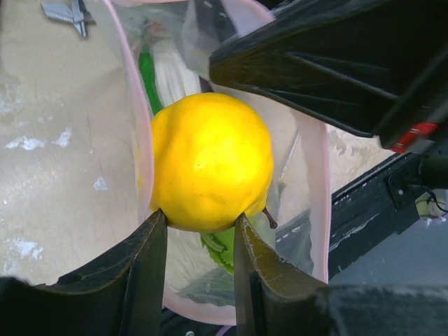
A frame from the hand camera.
Depth reading at the spot at pixel (427, 76)? Use centimeters. Reply in plain English. -> The depth of the spot at pixel (427, 76) is 10.8 centimetres.
Depth reading at the yellow pear at (210, 161)? Use centimeters. Reply in plain English. -> The depth of the yellow pear at (210, 161) is 12.2 centimetres.
Depth reading at the spot at pixel (440, 85)? Use centimeters. Reply in plain English. -> The depth of the spot at pixel (440, 85) is 10.4 centimetres.
Depth reading at the spot at pixel (348, 242)? Use centimeters. Reply in plain English. -> The depth of the spot at pixel (348, 242) is 52.3 centimetres.
Depth reading at the spot at pixel (364, 64)? Use centimeters. Reply in plain English. -> The depth of the spot at pixel (364, 64) is 12.1 centimetres.
Depth reading at the spot at pixel (151, 302)? Use centimeters. Reply in plain English. -> The depth of the spot at pixel (151, 302) is 10.2 centimetres.
Tell me the distance between the spot at pixel (364, 64) and the yellow pear at (210, 161). Use centimeters. Reply in plain English. -> The Euclidean distance from the spot at pixel (364, 64) to the yellow pear at (210, 161) measures 7.2 centimetres.
